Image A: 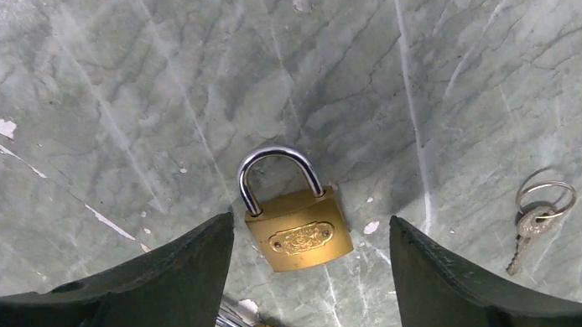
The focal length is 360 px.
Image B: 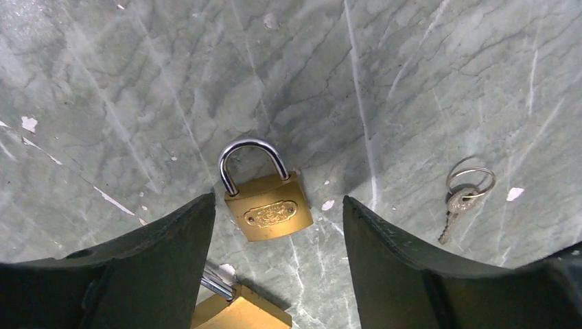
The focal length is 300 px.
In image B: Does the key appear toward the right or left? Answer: right
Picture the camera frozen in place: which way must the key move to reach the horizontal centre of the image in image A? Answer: left
